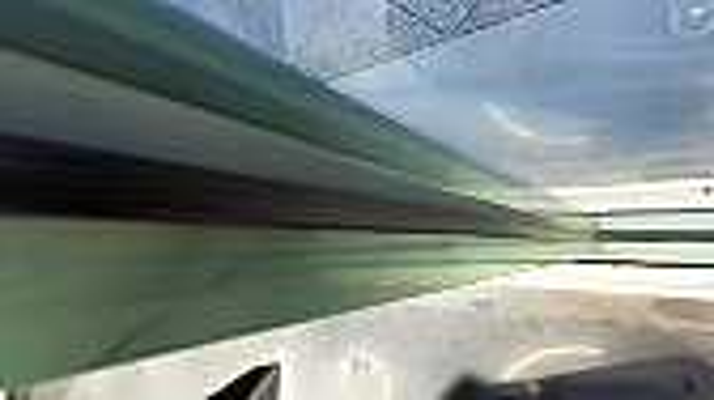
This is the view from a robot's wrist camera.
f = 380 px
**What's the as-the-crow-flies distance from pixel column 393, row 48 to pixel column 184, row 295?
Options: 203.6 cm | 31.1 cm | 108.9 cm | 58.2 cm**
108.9 cm

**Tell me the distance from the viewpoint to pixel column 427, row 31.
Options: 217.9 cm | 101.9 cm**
101.9 cm

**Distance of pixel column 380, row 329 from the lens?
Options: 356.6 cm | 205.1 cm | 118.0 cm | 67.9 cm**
118.0 cm

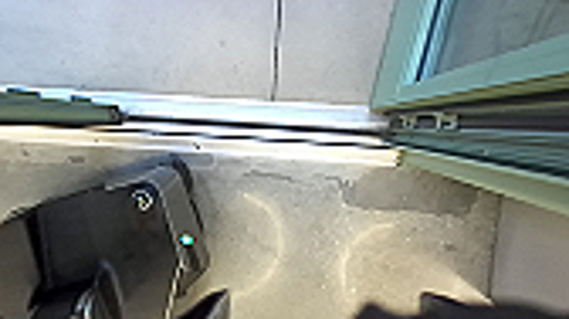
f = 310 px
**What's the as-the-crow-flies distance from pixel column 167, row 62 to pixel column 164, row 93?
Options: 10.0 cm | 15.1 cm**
10.0 cm

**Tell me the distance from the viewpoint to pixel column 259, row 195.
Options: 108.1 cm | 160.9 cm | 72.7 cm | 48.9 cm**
108.1 cm

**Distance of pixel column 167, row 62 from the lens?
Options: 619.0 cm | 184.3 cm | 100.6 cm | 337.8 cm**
100.6 cm

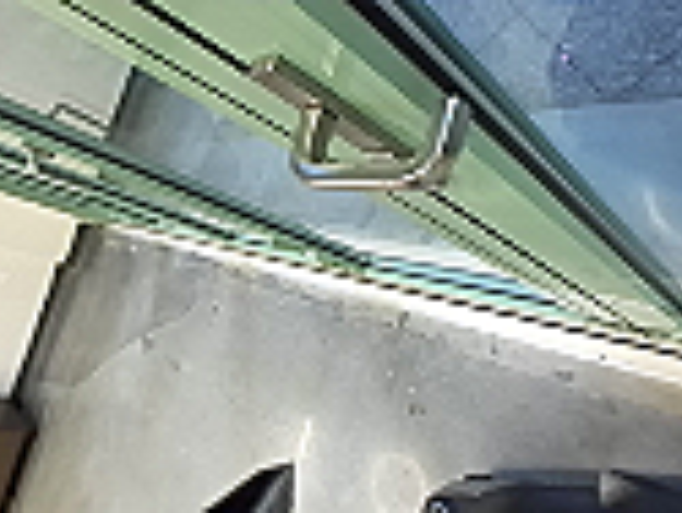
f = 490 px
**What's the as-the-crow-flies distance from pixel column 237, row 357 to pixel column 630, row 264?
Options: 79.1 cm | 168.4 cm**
168.4 cm

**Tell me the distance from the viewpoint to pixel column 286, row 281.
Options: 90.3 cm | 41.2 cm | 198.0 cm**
198.0 cm

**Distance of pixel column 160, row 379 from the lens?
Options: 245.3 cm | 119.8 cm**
245.3 cm

